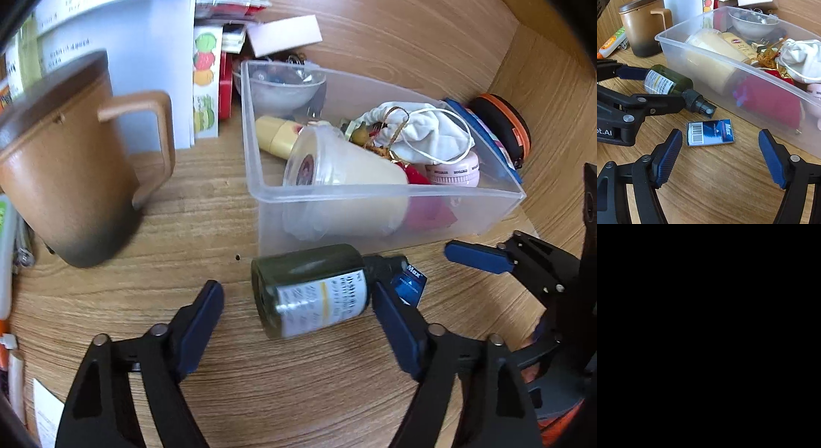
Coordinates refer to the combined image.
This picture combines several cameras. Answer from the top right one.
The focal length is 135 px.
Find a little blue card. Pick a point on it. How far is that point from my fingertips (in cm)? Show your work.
Where the fingertips would meet: pixel (721, 134), depth ~ 12.9 cm
Little blue card: pixel (710, 133), depth ~ 13.5 cm
Forward = object depth - fingertip depth = 13.5 - 12.9 = 0.6 cm
Right of the fingertips ~ -1.1 cm
Down from the fingertips ~ 0.0 cm
Distance = sqrt(forward**2 + right**2 + down**2) = sqrt(0.6**2 + (-1.1)**2 + 0.0**2) = 1.3 cm
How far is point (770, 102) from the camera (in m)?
0.106
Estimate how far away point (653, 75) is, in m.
0.139
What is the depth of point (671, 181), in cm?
10.7
